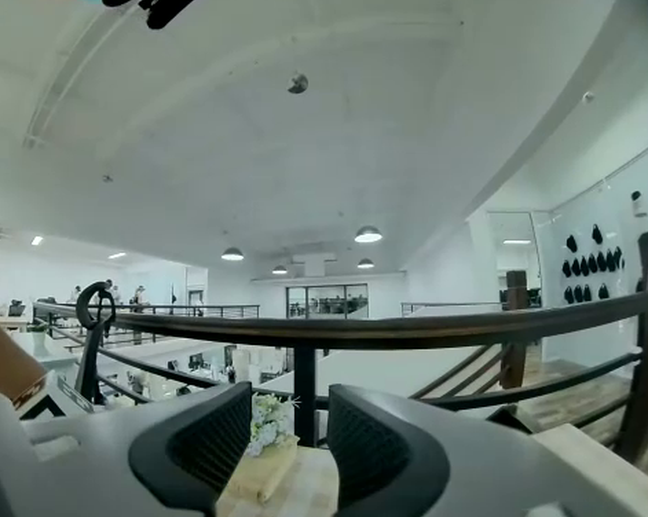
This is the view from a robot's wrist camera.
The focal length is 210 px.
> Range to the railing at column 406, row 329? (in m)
0.48
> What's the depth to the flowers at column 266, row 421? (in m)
0.31
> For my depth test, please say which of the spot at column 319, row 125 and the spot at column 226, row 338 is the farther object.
spot at column 319, row 125
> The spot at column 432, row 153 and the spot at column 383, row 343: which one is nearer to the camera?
spot at column 383, row 343
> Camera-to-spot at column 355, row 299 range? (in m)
6.39
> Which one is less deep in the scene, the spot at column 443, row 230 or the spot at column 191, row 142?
spot at column 191, row 142
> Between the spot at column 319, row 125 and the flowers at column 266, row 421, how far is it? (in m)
3.27
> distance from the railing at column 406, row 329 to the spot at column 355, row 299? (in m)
6.07
